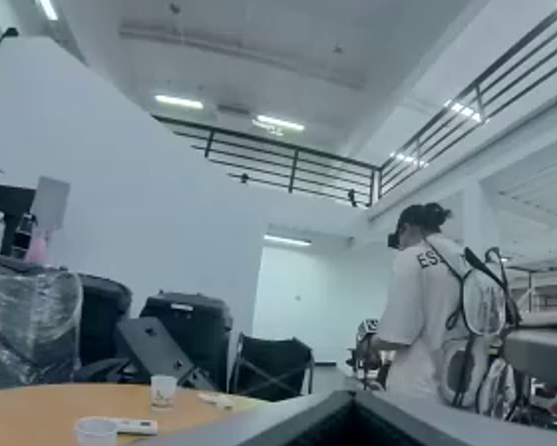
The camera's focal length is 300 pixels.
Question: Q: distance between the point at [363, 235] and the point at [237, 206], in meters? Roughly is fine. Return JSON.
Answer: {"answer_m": 2.3}

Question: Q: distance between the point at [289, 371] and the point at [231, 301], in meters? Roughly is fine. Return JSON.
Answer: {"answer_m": 1.0}

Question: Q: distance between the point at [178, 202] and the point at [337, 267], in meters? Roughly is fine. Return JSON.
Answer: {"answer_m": 3.4}

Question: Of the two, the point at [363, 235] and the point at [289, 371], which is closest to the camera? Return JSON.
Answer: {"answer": "point at [289, 371]"}

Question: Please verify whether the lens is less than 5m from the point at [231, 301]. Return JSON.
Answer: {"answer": true}

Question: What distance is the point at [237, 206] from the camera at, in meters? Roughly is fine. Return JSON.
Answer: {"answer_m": 3.0}

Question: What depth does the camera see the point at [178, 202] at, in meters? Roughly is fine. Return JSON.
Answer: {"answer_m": 2.8}

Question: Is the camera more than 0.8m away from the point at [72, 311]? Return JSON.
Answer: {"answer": true}

